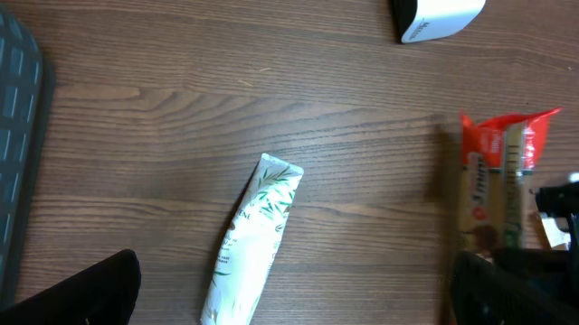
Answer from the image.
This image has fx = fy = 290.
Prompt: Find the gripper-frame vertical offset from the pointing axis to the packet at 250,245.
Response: 129 millimeters down

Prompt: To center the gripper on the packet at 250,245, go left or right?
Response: left

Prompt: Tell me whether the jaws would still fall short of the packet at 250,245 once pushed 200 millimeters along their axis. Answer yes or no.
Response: no

